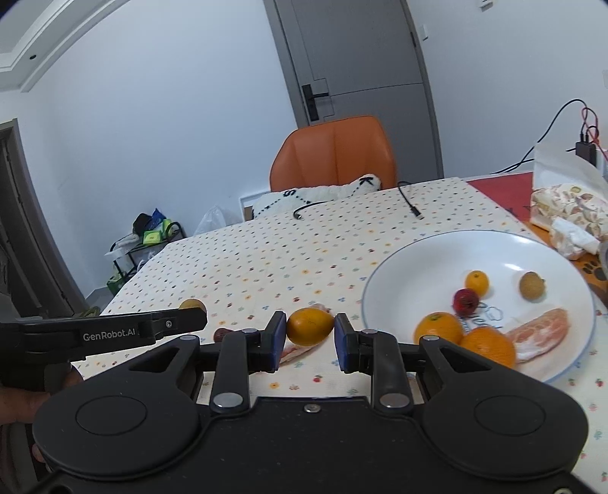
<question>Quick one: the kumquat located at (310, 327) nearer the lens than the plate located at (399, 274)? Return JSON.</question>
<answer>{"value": true}</answer>
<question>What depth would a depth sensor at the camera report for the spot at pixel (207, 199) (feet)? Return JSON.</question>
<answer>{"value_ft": 6.1}</answer>
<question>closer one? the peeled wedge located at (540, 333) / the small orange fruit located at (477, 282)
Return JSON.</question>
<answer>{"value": "peeled wedge"}</answer>
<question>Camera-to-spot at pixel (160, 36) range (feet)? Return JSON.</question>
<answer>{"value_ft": 4.3}</answer>
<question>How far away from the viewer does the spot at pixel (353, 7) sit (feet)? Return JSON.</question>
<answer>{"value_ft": 4.2}</answer>
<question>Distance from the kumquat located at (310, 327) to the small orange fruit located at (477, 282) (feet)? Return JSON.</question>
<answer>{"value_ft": 0.6}</answer>
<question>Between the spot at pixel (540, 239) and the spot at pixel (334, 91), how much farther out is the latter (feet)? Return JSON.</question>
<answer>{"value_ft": 4.1}</answer>
